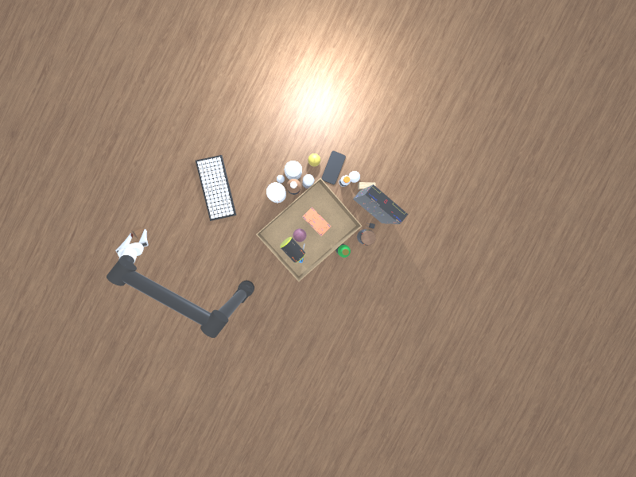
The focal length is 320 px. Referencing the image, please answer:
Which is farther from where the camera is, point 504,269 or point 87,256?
point 504,269

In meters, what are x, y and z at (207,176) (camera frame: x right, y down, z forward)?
(-0.539, -0.303, 1.548)

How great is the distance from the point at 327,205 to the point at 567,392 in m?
1.678

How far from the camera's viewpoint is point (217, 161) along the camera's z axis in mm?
1550

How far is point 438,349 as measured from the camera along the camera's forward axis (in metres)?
1.695

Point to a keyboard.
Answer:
(215, 188)

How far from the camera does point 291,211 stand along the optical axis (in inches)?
62.93

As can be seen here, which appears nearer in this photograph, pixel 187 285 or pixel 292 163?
pixel 292 163

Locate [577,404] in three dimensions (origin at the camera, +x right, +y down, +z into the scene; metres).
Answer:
(1.441, 0.920, 1.767)

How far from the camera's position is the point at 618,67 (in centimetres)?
167.0

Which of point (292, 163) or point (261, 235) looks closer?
point (292, 163)

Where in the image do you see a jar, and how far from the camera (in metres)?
[276,192], 1.450 metres

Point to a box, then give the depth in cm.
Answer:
(380, 206), 133.5 cm

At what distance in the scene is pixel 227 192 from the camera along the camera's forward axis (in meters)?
1.559

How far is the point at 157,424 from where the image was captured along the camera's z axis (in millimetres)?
1620

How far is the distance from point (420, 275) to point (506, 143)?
81.7 centimetres

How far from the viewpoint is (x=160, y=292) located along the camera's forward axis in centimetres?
101.1

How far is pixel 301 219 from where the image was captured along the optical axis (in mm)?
1604

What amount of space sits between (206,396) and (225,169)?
1.152 metres

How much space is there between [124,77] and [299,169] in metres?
0.942

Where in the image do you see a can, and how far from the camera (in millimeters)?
[292, 250], 1500 millimeters
